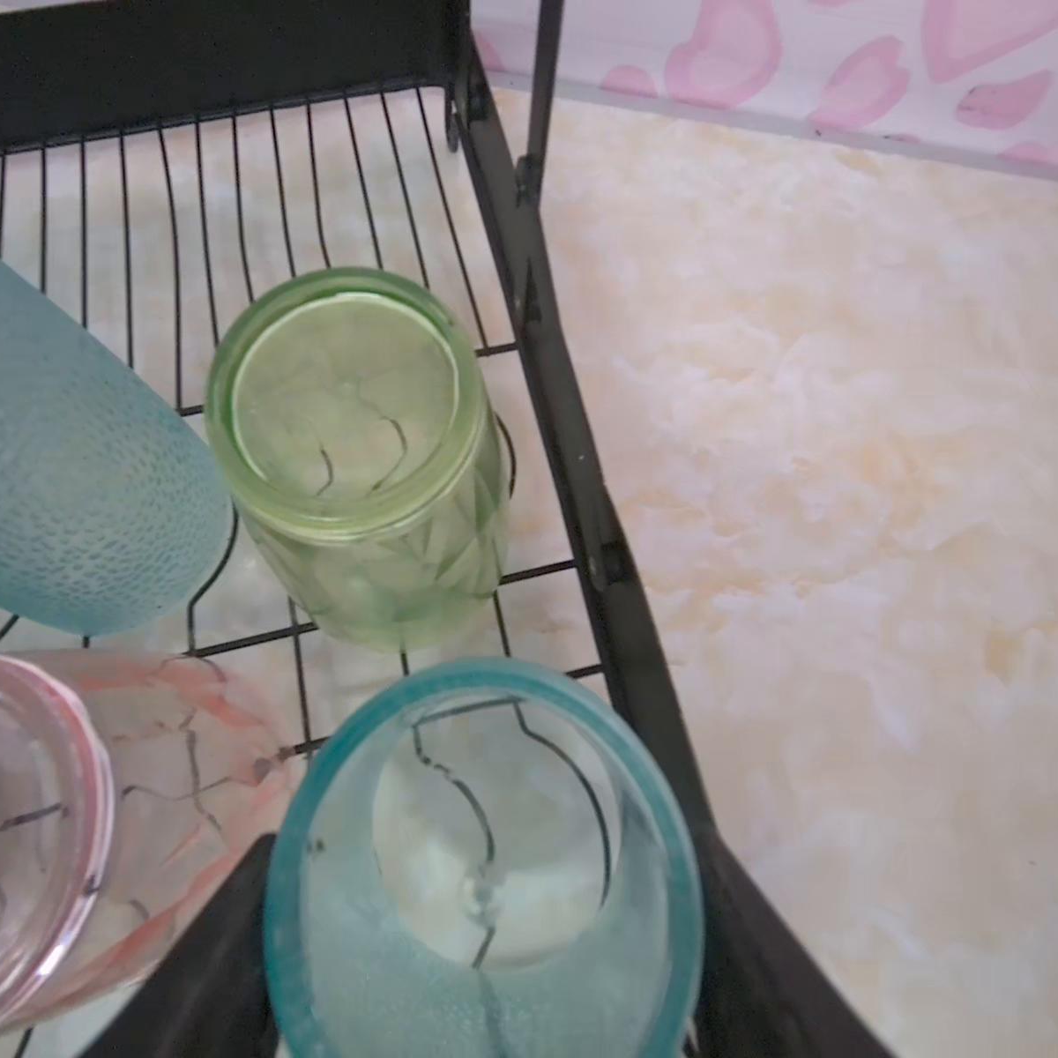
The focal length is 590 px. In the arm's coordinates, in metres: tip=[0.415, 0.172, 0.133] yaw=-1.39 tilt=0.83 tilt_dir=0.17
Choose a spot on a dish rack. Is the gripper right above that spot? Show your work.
Dish rack: at (63, 122)
Going straight down, the gripper lands at: (474, 817)
Gap right in the picture ≈ -0.189 m
Gap up in the picture ≈ 0.268 m
Picture right, in the arm's axes = (cos(yaw), sin(yaw)) = (cos(-1.39), sin(-1.39)) = (0.180, -0.984)
Picture up, in the arm's axes = (-sin(yaw), cos(yaw)) = (0.984, 0.180)
Move = gap right · picture right + gap up · picture up = -0.189 · (0.180, -0.984) + 0.268 · (0.984, 0.180) = (0.230, 0.234) m
Goal = tip + move = (0.415, 0.172) + (0.230, 0.234) = (0.645, 0.406) m
Distance to move = √(0.230² + 0.234²) = 0.328 m
Lined up (within 0.02 m)? 0.328 ≥ 0.02, so no
